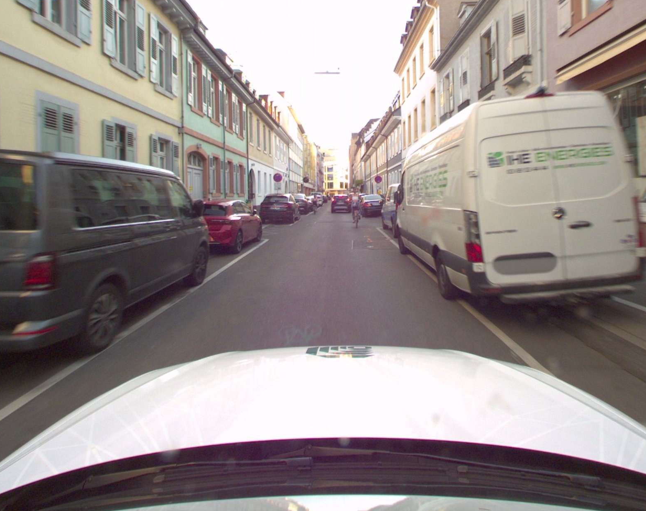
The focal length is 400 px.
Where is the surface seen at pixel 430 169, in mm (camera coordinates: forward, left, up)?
(6094, -1704, 1340)

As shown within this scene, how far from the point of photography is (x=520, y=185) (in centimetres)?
429

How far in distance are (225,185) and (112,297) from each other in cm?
1745

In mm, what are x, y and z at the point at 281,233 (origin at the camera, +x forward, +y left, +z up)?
(16505, 1630, 948)

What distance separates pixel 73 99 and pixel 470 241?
30.5 feet

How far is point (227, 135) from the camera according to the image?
21506 mm

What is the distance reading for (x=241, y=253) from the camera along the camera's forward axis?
1116cm

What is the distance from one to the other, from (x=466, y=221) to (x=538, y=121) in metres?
1.36

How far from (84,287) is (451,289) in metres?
4.38

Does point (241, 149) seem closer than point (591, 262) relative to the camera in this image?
No

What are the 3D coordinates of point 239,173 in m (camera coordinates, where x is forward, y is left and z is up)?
(24.00, 4.99, 4.91)

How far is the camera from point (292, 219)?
21626mm

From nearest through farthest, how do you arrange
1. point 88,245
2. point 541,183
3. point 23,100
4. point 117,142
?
point 88,245 → point 541,183 → point 23,100 → point 117,142

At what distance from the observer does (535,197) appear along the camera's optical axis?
4300 mm

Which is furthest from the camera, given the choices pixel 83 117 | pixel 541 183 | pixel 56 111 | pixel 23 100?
pixel 83 117

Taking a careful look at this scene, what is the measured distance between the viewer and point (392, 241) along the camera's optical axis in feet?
42.5

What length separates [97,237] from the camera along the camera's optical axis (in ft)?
13.1

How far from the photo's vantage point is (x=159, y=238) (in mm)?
5412

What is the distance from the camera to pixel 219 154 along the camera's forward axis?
20.1 m

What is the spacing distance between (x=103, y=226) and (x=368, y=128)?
252 feet

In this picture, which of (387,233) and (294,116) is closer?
(387,233)

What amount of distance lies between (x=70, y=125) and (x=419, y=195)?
7.89 m

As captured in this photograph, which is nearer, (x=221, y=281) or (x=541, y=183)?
(x=541, y=183)
